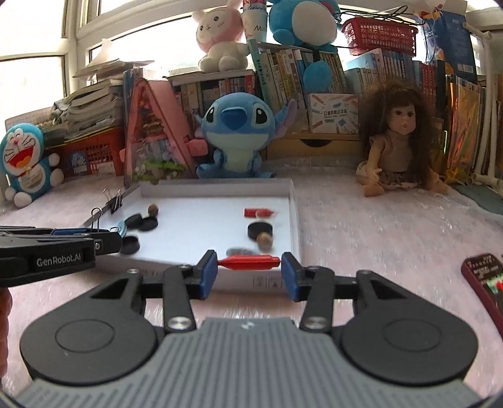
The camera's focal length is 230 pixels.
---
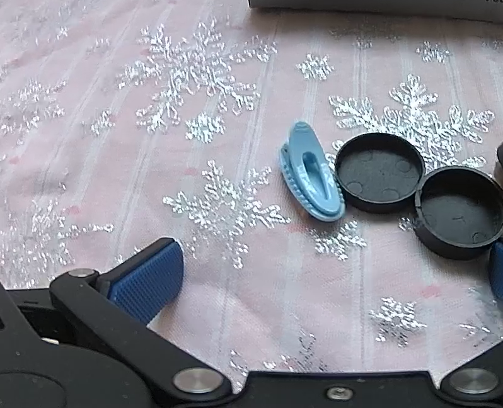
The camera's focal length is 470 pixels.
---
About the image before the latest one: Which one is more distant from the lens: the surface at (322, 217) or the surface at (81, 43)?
Looks like the surface at (81, 43).
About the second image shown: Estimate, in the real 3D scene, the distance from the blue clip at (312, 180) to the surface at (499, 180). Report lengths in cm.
I'd say 7.2 cm.
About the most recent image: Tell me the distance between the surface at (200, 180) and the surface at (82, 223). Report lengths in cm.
5.1 cm
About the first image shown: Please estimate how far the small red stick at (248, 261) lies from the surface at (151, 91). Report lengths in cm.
Best guess: 41.4 cm.
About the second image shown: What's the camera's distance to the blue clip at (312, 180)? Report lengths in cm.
I'd estimate 16.6 cm.
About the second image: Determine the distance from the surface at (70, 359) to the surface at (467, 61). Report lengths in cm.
Approximately 21.2 cm.
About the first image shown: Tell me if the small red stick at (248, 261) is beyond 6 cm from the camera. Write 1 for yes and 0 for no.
1
